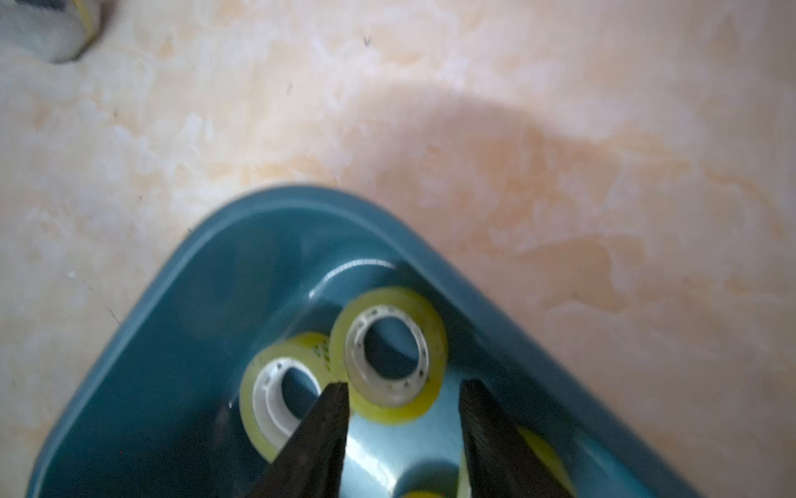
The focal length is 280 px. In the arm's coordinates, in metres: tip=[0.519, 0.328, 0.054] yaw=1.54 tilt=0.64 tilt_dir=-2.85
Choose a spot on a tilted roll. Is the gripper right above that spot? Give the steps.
Tilted roll: at (390, 349)
Where the gripper would land: (407, 390)
Offset right in the image: about -0.009 m
Offset up in the image: about 0.012 m
Image right, in the arm's axes = (cos(yaw), sin(yaw)) = (cos(1.54), sin(1.54)) = (0.031, 1.000)
Image up, in the arm's axes = (-sin(yaw), cos(yaw)) = (-1.000, 0.031)
Move = offset right * image right + offset up * image up = -0.009 * (0.031, 1.000) + 0.012 * (-1.000, 0.031) = (-0.012, -0.009) m
Target = tip + move = (0.519, 0.328) + (-0.012, -0.009) = (0.507, 0.319) m
Length of the move = sqrt((-0.012)^2 + (-0.009)^2) = 0.015 m
Lined up (within 0.02 m)? 0.015 < 0.02, so yes
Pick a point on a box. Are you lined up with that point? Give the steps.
Box: at (171, 283)
Where the gripper would land: (407, 390)
Offset right in the image: about -0.060 m
Offset up in the image: about 0.037 m
Image right, in the arm's axes = (cos(yaw), sin(yaw)) = (cos(1.54), sin(1.54)) = (0.031, 1.000)
Image up, in the arm's axes = (-sin(yaw), cos(yaw)) = (-1.000, 0.031)
Move = offset right * image right + offset up * image up = -0.060 * (0.031, 1.000) + 0.037 * (-1.000, 0.031) = (-0.039, -0.059) m
Target = tip + move = (0.519, 0.328) + (-0.039, -0.059) = (0.480, 0.269) m
Length of the move = sqrt((-0.039)^2 + (-0.059)^2) = 0.071 m
Lined up (within 0.02 m)? 0.071 >= 0.02, so no
